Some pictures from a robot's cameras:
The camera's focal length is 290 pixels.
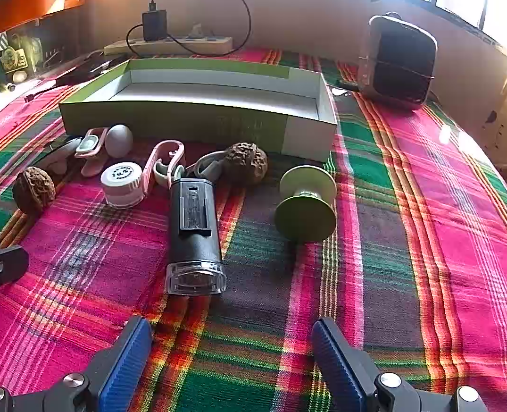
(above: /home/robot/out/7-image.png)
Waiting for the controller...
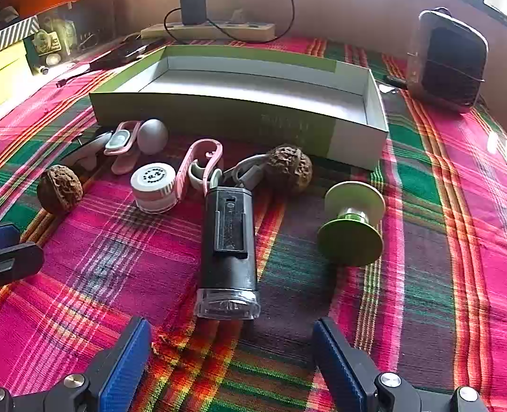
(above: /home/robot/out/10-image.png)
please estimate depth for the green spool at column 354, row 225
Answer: 12.7 cm.
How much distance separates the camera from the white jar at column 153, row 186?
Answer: 15.3 cm.
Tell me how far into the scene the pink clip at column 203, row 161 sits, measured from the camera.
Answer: 18.2 cm.
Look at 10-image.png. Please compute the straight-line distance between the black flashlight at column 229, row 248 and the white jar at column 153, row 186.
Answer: 6.1 cm.
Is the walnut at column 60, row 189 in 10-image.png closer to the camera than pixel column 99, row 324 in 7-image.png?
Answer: No.
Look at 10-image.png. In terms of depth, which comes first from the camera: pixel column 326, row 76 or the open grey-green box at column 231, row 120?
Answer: The open grey-green box at column 231, row 120.
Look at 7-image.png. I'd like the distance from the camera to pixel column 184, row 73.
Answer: 32.7 cm.
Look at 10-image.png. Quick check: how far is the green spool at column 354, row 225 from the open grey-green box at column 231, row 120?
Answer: 12.1 cm.
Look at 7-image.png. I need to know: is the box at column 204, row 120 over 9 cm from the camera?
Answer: Yes.
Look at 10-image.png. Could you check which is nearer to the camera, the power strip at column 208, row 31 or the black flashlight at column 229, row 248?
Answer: The black flashlight.
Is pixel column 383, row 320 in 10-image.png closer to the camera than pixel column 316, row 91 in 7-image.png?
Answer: Yes.
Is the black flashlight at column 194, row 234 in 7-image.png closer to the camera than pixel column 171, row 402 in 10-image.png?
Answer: No.
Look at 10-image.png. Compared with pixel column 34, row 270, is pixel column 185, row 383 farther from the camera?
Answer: No.
